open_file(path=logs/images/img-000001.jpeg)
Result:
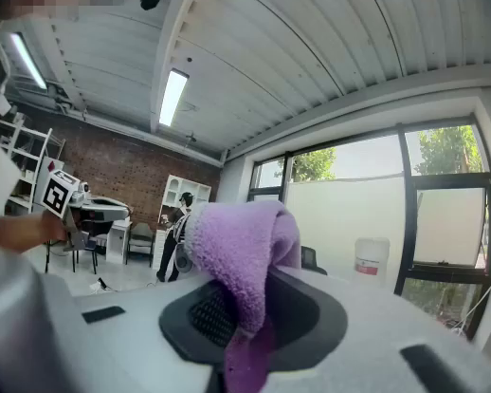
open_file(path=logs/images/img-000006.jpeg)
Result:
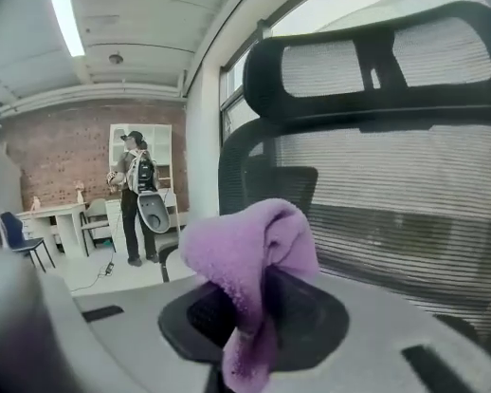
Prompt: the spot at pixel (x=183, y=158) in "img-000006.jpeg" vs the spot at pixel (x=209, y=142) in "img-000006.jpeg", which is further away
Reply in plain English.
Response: The spot at pixel (x=183, y=158) in "img-000006.jpeg" lies farther out.

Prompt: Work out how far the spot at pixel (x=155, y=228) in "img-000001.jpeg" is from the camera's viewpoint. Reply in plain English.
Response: Somewhere near 306 cm.

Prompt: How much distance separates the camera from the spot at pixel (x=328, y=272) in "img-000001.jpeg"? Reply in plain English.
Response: The camera is 148 cm from the spot at pixel (x=328, y=272) in "img-000001.jpeg".

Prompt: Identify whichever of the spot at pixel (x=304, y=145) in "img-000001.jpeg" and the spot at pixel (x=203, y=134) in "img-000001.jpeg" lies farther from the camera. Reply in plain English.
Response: The spot at pixel (x=203, y=134) in "img-000001.jpeg" is deeper.

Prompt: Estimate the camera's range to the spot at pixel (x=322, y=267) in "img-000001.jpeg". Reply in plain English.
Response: 156 cm or so.

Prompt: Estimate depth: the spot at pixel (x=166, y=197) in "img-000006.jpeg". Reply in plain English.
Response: Its depth is about 210 cm.

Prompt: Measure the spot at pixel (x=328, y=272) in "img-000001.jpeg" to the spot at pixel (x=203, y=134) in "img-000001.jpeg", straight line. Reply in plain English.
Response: Roughly 338 cm in a straight line.

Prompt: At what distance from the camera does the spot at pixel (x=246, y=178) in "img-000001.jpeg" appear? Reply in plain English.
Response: Its depth is about 311 cm.

